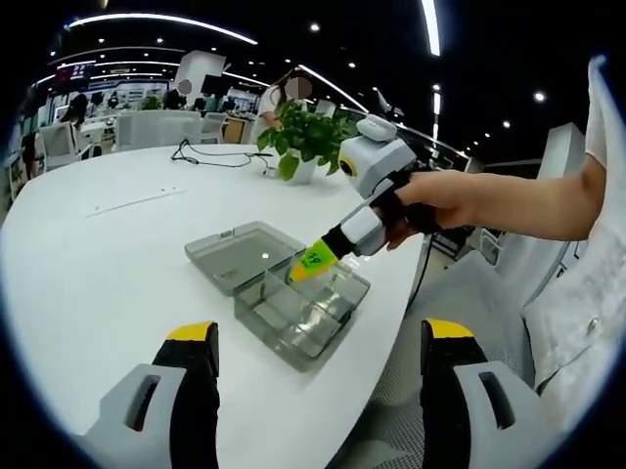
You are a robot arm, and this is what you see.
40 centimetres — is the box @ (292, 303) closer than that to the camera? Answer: yes
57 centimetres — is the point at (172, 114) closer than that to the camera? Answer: no
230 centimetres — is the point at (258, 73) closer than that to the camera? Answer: no
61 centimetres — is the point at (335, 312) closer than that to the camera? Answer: yes
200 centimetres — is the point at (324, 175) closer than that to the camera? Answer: yes
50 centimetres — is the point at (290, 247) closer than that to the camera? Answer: yes
